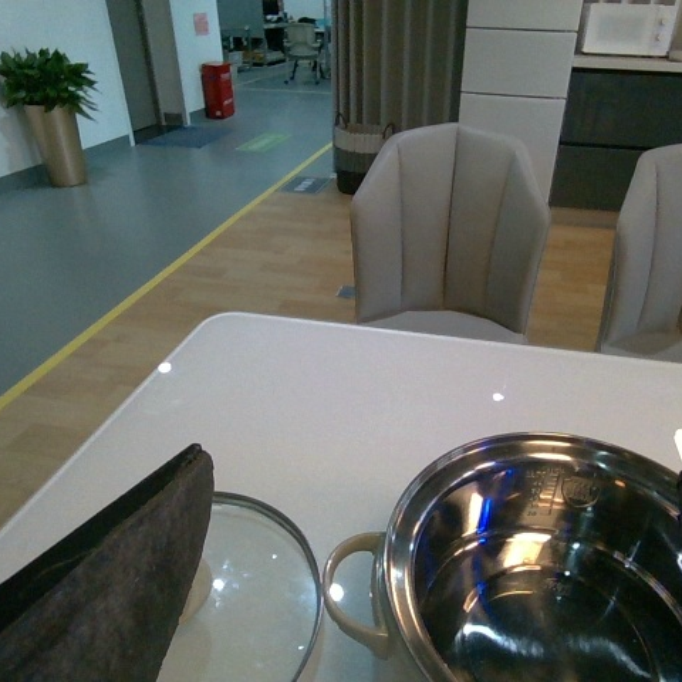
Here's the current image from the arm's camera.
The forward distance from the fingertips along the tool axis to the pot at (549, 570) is 21.1 centimetres.
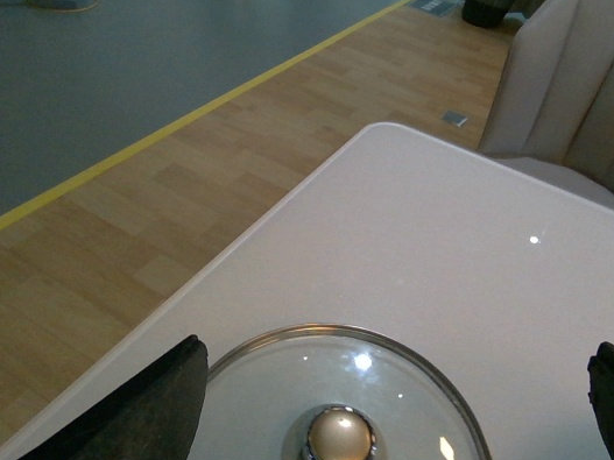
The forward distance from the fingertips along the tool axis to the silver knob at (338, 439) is 11.1 centimetres.
